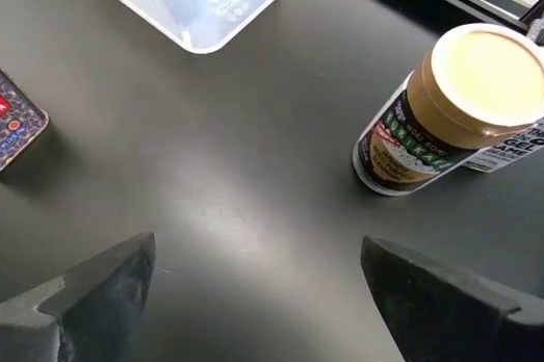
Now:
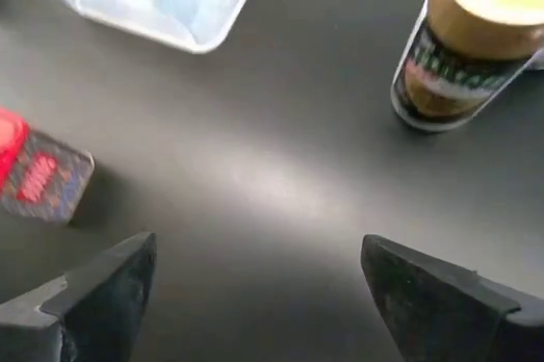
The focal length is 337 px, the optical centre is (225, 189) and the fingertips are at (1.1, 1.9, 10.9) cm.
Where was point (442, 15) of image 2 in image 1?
[418, 93]
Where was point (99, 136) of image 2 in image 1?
[63, 100]
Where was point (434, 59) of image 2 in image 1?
[401, 129]
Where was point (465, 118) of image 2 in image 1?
[409, 189]
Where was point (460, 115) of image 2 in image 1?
[406, 186]
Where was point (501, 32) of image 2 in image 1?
[463, 122]
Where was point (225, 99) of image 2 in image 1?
[203, 106]
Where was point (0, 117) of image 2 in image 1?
out of view
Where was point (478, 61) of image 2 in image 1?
[437, 142]
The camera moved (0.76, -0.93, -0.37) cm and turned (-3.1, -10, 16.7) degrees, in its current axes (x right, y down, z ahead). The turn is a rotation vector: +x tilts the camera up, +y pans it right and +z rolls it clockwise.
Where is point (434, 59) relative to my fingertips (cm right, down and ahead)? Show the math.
In image 1: (401, 129)
Lens distortion: small
With the camera's turn undone = (401, 129) rotated by (3.1, 10, -16.7) degrees = (455, 38)
Parallax in x = 455 - 434 = 21 px
Pixels from centre = 455 - 225 = 230 px
Depth = (focal length * move right - pixels from centre * move ahead) / parallax = (337 * 0.76 - 230 * (-0.37)) / 21 = (256.12 - (-85.1)) / 21 = 341.22 / 21 = 16.2 cm
Right of the camera ~ 10.2 cm
Down from the camera ~ -6.3 cm
From the fingertips = (right, down, depth) - fingertips = (10.2, -6.3, 16.2) - (1.1, 1.9, 10.9) = (9.1, -8.2, 5.3) cm
Between the fingers? no
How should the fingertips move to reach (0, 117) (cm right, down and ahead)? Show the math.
In image 1: out of view, so can't triangulate
Estimated depth ~ 21.7 cm
Right of the camera ~ -14.7 cm
Down from the camera ~ -4.7 cm
From the fingertips = (right, down, depth) - fingertips = (-14.7, -4.7, 21.7) - (1.1, 1.9, 10.9) = (-15.8, -6.6, 10.8) cm
Between the fingers? no
